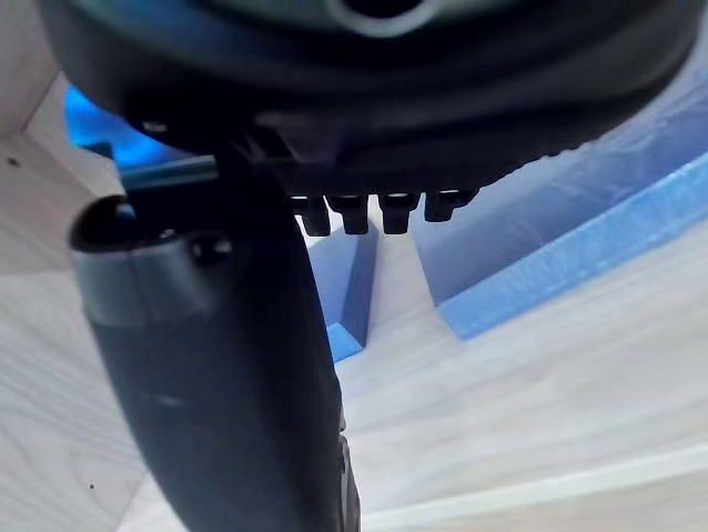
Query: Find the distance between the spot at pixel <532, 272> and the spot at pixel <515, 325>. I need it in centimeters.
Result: 3.3 cm
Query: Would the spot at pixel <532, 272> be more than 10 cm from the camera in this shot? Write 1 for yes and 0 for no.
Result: 1
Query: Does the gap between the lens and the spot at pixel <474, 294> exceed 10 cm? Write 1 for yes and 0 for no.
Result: 1
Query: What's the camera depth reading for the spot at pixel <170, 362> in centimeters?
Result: 5.3 cm
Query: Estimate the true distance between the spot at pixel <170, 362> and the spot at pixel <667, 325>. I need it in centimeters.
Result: 19.3 cm
